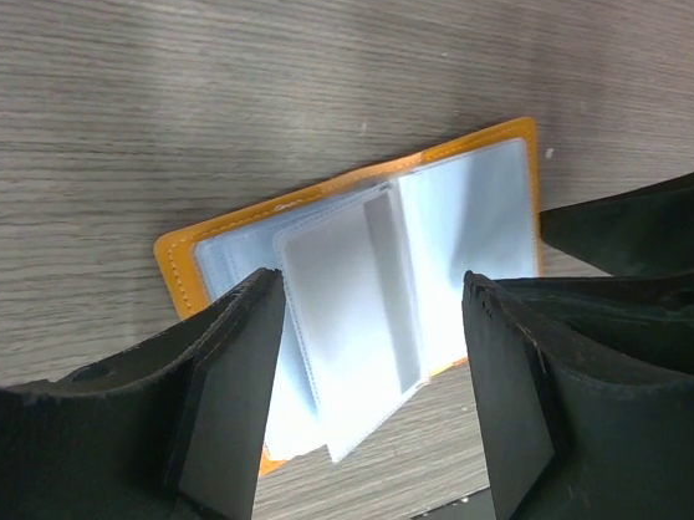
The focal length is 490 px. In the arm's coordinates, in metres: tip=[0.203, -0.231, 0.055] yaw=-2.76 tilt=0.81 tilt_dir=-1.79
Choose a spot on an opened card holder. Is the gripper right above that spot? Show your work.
Opened card holder: pixel (357, 285)
Where the gripper would land: (331, 259)
Gap right in the picture: about 0.010 m
Gap up in the picture: about -0.012 m
Picture right, in the arm's axes = (cos(yaw), sin(yaw)) = (cos(-2.76), sin(-2.76)) = (-0.928, -0.372)
Picture up, in the arm's axes = (-sin(yaw), cos(yaw)) = (0.372, -0.928)
Move = gap right * picture right + gap up * picture up = 0.010 * (-0.928, -0.372) + (-0.012) * (0.372, -0.928) = (-0.014, 0.007) m
Target = tip + move = (0.203, -0.231) + (-0.014, 0.007) = (0.189, -0.224) m
Length of the move = sqrt((-0.014)^2 + 0.007^2) = 0.016 m
Lined up (within 0.02 m)? 0.016 < 0.02, so yes
